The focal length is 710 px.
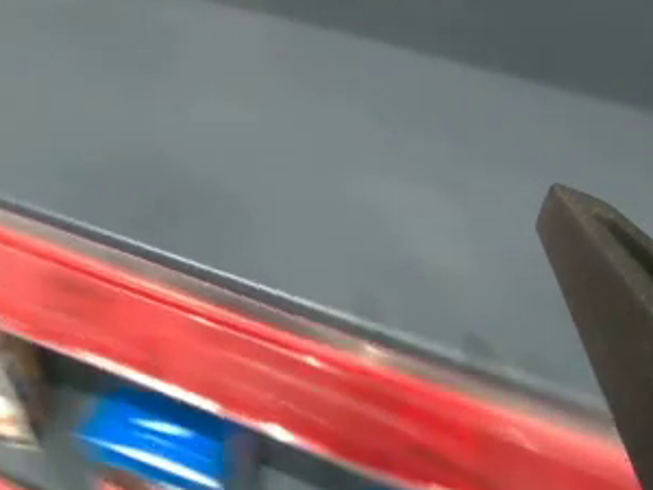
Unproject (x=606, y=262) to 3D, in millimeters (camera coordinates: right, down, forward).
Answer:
(40, 2, 110)

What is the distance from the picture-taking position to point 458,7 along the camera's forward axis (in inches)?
14.05

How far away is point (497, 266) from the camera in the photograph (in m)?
0.266

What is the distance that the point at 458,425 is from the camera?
25.0cm

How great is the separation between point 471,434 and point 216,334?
0.092 meters

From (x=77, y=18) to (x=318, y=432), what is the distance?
209 millimetres

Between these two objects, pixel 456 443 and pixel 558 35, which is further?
pixel 558 35

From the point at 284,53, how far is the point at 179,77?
1.95 inches

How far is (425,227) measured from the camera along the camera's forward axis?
0.272 m

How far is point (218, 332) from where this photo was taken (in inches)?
9.94

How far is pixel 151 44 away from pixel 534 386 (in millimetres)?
209

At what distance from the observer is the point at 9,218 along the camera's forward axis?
24.8cm

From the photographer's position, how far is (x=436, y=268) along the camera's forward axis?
26.2 cm

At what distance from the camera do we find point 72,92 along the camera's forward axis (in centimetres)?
28.5

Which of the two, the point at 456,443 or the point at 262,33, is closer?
the point at 456,443

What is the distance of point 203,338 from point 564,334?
123mm

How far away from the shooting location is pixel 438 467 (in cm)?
25.9

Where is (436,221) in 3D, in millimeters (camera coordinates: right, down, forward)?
(40, -9, 275)

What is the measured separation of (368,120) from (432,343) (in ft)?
0.340

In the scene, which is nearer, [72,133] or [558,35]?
[72,133]

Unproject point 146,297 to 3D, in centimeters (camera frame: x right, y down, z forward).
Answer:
(-6.5, 1.9, 25.1)
